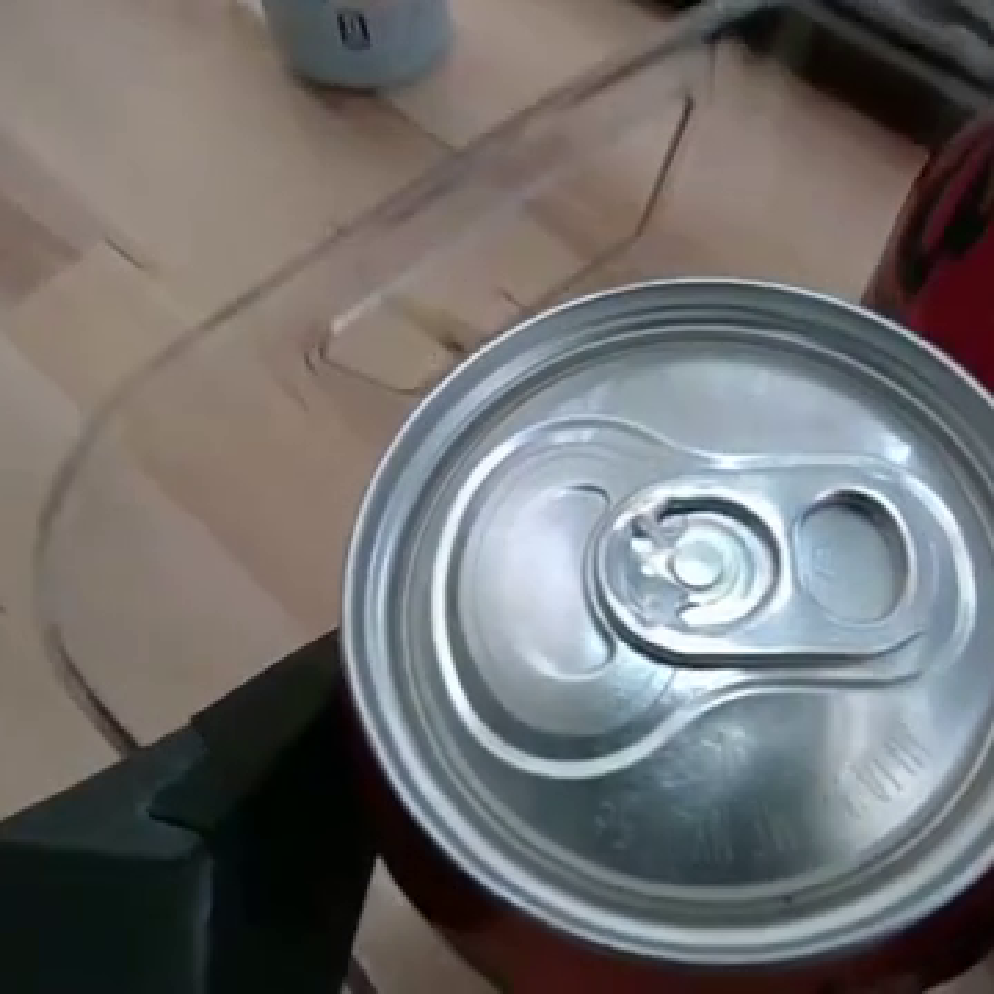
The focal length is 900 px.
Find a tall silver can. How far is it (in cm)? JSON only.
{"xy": [354, 42], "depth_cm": 26.4}
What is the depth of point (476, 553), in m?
0.068
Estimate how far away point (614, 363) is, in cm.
7.6
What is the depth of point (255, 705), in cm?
7.9
